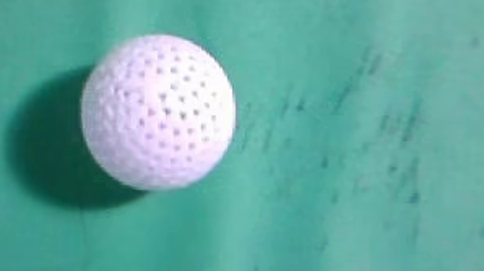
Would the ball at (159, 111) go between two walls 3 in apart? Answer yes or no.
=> Yes
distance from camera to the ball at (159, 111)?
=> 19.2 cm
